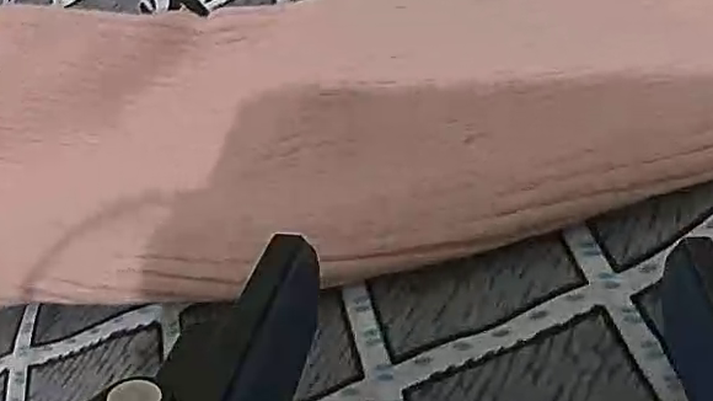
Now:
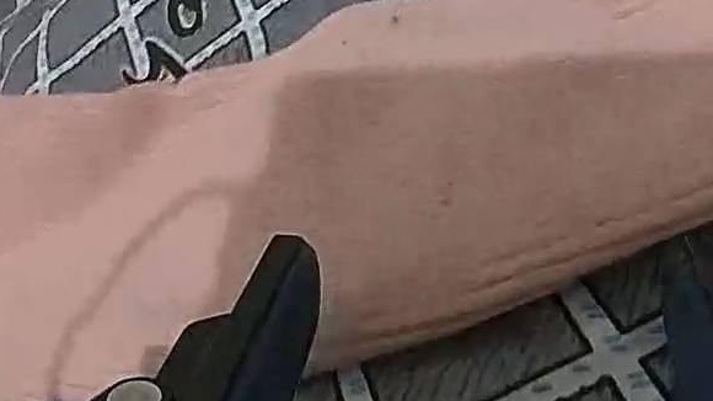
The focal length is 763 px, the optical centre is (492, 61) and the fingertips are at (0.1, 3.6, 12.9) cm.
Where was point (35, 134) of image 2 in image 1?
[41, 58]
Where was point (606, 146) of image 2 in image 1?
[615, 114]
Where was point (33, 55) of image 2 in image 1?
out of view
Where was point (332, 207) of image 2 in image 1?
[348, 148]
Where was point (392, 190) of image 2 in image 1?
[408, 136]
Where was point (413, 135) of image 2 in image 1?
[432, 89]
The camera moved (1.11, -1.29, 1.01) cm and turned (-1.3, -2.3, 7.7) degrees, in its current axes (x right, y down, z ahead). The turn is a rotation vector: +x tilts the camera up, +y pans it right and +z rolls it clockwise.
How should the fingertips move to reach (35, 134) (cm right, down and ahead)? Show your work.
Match in image 1: (41, 58)
Lens distortion: too large to triangulate
Estimated depth ≈ 17.4 cm
Right of the camera ≈ -12.1 cm
Down from the camera ≈ 1.9 cm
Offset = (right, down, depth) − fingertips = (-12.1, 1.9, 17.4) − (0.1, 3.6, 12.9) = (-12.2, -1.7, 4.5) cm
Between the fingers? no
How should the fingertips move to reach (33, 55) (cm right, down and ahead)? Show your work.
Match in image 1: out of view, so can't triangulate
Estimated depth ≈ 27.3 cm
Right of the camera ≈ -18.9 cm
Down from the camera ≈ -0.2 cm
Offset = (right, down, depth) − fingertips = (-18.9, -0.2, 27.3) − (0.1, 3.6, 12.9) = (-19.0, -3.8, 14.4) cm
Between the fingers? no
